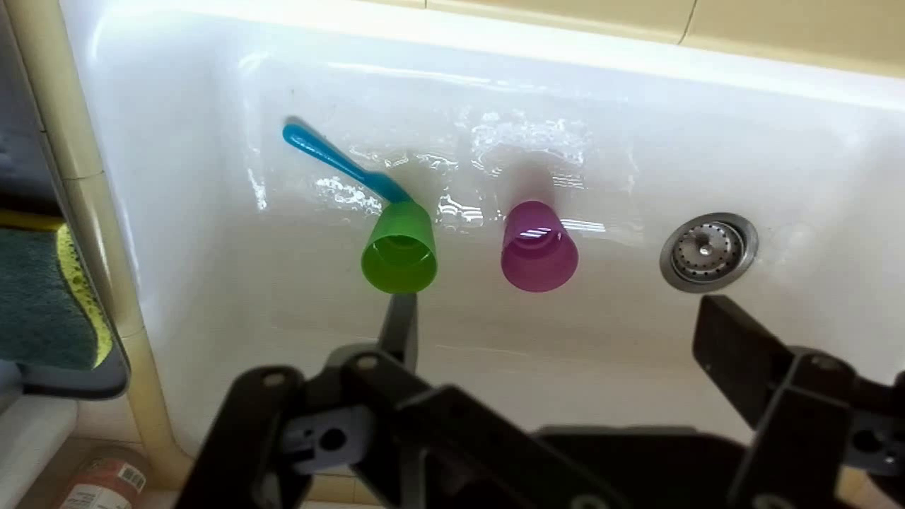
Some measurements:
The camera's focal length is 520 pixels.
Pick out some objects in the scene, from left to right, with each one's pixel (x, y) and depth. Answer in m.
green yellow sponge: [51, 314]; 0.352 m
bottle with white label: [110, 478]; 0.510 m
white sink: [244, 247]; 0.609 m
blue plastic spoon: [299, 136]; 0.536 m
green plastic cup: [399, 256]; 0.576 m
purple plastic cup: [539, 254]; 0.517 m
metal sink strainer: [708, 252]; 0.605 m

